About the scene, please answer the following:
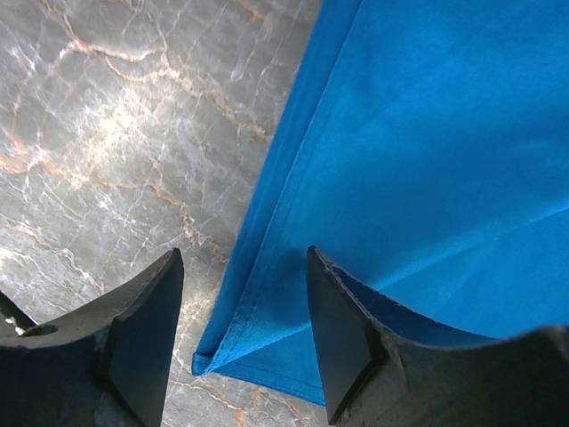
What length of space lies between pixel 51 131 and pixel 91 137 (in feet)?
0.06

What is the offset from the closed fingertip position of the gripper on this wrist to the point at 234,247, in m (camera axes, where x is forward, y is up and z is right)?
(0.018, 0.002, -0.006)

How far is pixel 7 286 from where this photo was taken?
17.0 centimetres

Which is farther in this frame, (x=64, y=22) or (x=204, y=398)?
(x=204, y=398)

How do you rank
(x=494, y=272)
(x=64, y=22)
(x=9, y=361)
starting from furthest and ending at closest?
(x=494, y=272) → (x=64, y=22) → (x=9, y=361)

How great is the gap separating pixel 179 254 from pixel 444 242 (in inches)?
4.32

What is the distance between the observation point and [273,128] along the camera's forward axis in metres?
0.16

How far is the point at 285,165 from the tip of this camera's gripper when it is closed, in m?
0.04

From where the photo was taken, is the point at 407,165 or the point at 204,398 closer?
the point at 407,165

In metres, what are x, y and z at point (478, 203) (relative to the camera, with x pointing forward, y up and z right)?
(0.166, 0.004, 0.079)

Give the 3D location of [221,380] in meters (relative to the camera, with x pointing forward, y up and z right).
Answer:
(0.184, -0.081, -0.031)

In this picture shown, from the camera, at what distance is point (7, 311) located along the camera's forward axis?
173 millimetres

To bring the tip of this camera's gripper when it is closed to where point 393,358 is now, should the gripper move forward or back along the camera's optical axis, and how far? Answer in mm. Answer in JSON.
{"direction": "back", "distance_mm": 85}

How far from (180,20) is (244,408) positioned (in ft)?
0.59

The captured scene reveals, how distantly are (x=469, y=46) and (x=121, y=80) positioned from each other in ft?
0.46

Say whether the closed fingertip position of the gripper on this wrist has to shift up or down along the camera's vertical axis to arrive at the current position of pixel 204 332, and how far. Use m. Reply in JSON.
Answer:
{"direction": "down", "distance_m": 0.036}

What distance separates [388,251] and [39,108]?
0.16 metres

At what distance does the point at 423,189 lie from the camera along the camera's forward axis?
0.17 meters

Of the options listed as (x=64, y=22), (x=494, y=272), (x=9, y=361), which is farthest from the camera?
(x=494, y=272)

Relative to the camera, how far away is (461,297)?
0.587 ft

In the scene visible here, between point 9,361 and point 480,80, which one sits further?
point 480,80

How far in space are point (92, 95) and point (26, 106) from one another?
30 millimetres

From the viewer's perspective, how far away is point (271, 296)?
170mm

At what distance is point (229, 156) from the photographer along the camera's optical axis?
0.540ft

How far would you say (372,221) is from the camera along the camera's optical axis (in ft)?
0.55

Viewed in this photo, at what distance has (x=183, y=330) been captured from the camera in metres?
0.18

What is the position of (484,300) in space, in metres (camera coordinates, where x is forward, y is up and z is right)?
(0.179, -0.039, 0.088)
